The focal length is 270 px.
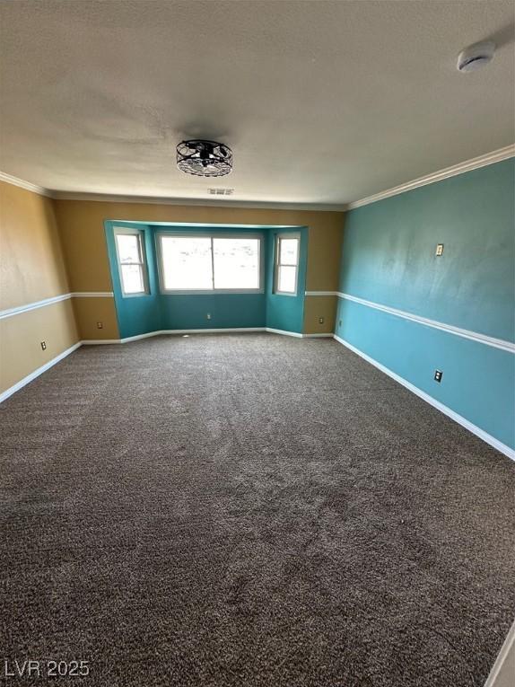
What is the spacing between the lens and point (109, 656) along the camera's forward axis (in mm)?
1086

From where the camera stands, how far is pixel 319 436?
96.1 inches

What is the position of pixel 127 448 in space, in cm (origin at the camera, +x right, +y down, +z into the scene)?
(-107, 87, 225)

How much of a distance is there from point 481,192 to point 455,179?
0.35 meters

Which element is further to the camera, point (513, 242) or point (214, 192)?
point (214, 192)

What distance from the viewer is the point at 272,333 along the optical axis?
559 centimetres

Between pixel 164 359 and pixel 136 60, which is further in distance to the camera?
pixel 164 359

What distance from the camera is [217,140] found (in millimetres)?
2007

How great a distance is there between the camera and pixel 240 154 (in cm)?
227

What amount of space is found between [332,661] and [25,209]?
4890mm

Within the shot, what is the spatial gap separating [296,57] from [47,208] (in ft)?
13.7

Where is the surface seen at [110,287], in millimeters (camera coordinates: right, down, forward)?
(-2452, -923, 4551)

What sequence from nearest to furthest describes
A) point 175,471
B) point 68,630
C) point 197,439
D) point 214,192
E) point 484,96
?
point 68,630 < point 484,96 < point 175,471 < point 197,439 < point 214,192

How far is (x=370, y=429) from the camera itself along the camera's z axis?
8.35ft

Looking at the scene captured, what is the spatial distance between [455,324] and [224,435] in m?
2.46

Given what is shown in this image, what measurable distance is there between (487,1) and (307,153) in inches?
56.7

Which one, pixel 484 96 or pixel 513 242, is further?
pixel 513 242

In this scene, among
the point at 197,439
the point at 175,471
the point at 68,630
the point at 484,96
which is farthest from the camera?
the point at 197,439

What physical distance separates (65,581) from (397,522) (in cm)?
183

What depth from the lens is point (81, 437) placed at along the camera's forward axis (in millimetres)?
2363

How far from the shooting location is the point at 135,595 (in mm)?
1285

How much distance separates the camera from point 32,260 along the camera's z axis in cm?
350

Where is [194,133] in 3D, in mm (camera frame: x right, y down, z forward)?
(-441, -1464, 1905)
